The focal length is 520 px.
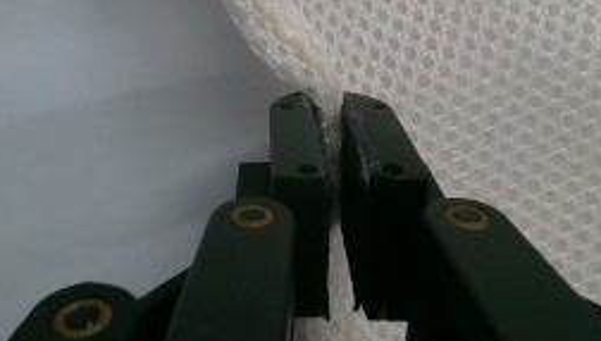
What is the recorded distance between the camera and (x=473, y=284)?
6.4 cm

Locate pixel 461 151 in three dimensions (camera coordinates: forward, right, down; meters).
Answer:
(0.155, 0.047, -0.006)

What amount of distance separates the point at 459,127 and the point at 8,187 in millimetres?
121

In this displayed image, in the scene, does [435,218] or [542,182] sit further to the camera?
[542,182]

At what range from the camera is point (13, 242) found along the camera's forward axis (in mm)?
112

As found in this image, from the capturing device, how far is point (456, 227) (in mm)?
75

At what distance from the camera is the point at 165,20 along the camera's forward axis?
0.134 meters

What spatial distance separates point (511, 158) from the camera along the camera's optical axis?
16.0 cm

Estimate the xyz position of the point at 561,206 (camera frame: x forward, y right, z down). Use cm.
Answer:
(16.2, 7.9, 1.1)

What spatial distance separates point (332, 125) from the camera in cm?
12.0

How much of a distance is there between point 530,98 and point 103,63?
0.127 metres

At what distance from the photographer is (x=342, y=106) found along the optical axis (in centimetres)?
11.7

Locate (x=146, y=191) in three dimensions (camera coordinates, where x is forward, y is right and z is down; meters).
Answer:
(0.125, -0.038, 0.005)

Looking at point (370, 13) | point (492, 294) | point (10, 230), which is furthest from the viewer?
point (370, 13)

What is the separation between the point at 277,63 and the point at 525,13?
0.309 feet

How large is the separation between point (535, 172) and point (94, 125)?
0.422 ft

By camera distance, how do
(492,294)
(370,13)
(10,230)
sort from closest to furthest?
(492,294), (10,230), (370,13)

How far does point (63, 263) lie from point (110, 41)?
5.5 centimetres

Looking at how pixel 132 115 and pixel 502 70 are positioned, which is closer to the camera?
pixel 132 115

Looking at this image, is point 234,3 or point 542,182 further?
point 542,182

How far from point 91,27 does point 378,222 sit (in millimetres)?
89

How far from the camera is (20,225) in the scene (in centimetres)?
11.3

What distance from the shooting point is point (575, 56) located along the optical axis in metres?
0.166
